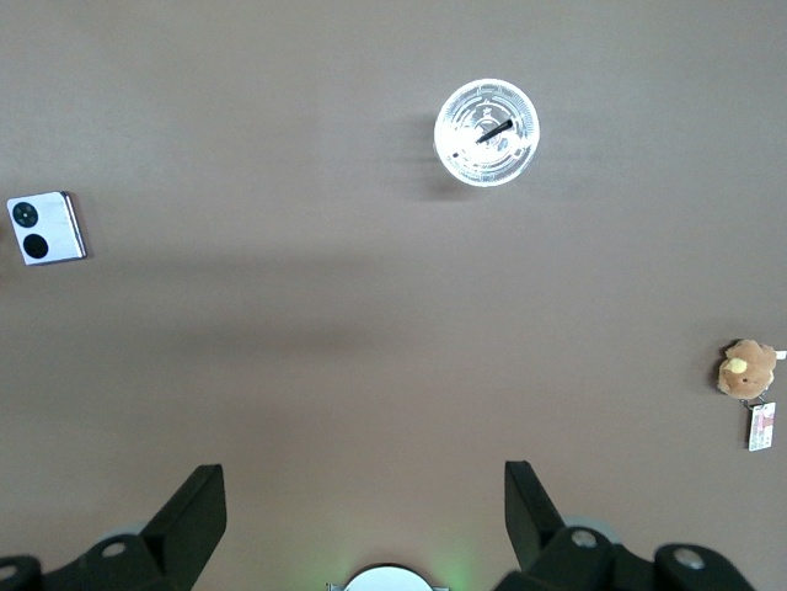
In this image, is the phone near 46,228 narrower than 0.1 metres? Yes.
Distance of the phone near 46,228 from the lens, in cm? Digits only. 60.7
